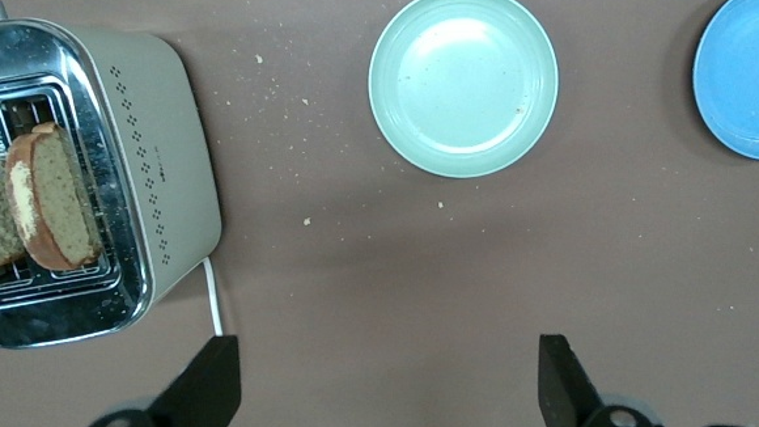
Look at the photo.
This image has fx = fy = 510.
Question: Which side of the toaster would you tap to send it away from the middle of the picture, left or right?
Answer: Right

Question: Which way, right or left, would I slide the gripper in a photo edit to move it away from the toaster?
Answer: Right

